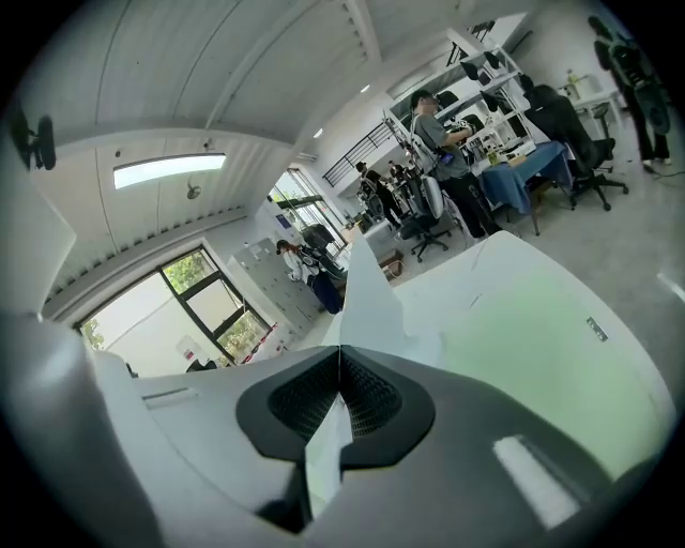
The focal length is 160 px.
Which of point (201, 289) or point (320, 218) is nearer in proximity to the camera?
point (201, 289)

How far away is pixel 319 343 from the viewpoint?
216.9 centimetres

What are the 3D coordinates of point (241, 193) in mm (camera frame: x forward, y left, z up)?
(2752, 2077, 1508)

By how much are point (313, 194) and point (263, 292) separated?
4.154 m

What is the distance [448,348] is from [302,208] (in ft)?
17.552

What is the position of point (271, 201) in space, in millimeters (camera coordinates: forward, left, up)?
(4151, 2071, 1879)

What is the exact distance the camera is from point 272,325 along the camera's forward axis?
2901 millimetres

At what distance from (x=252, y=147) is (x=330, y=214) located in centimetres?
362.2

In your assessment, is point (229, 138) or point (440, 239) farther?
point (440, 239)

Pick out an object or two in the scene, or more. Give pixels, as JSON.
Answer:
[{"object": "sheet", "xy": [368, 288]}]

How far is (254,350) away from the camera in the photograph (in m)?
2.363

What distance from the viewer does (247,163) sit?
7.055 ft

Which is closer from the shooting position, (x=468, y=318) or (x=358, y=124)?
(x=468, y=318)

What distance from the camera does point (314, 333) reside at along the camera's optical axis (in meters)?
2.543

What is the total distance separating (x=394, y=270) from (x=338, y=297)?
3.209 ft

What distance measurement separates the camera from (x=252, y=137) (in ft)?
5.104

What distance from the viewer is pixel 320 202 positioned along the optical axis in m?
5.343

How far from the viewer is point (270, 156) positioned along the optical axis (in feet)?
7.921
